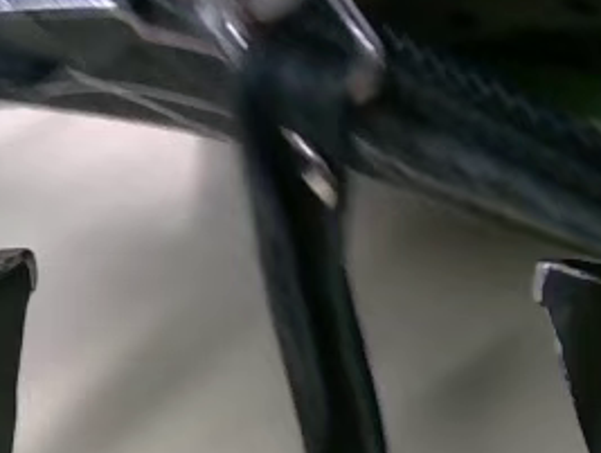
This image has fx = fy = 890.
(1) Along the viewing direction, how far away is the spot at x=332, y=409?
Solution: 8.4cm
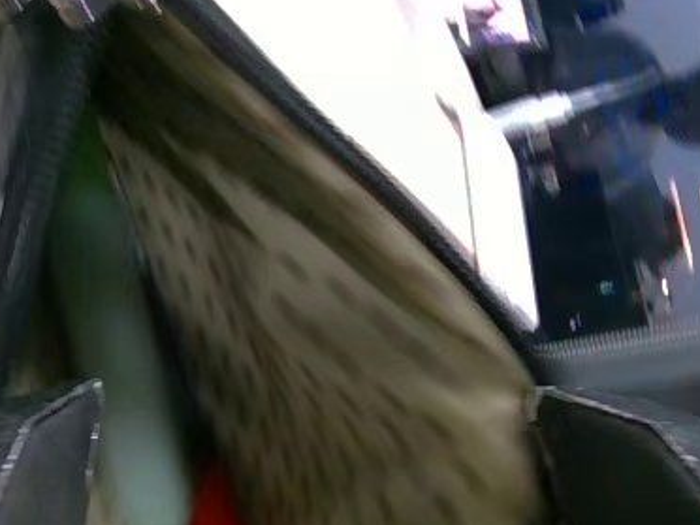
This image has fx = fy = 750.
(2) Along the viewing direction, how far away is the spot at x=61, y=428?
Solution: 8.1cm
